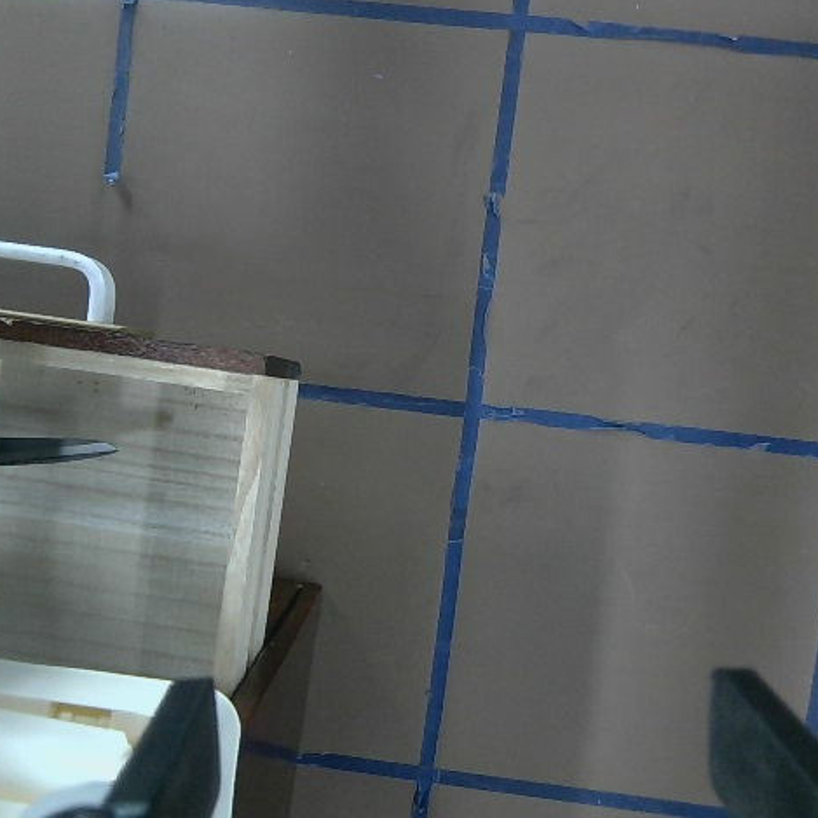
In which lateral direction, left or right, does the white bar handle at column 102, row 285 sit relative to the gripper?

Left

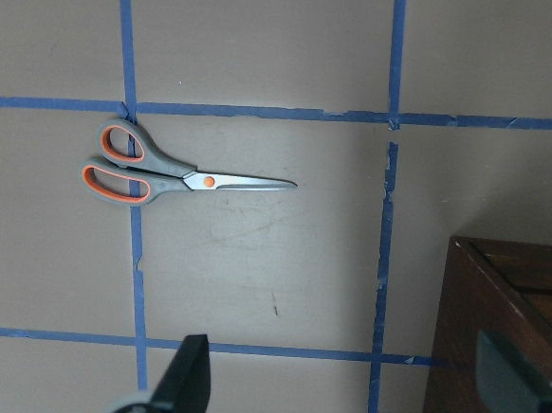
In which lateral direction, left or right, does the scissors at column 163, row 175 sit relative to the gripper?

Left

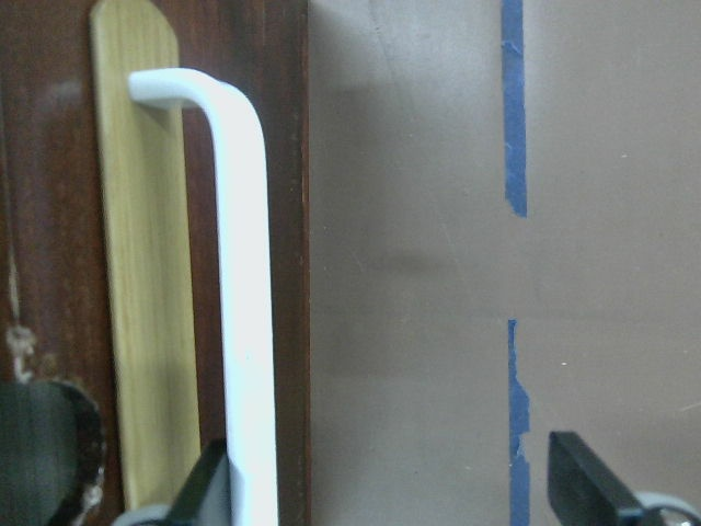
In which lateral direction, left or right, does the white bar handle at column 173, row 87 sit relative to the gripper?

Left

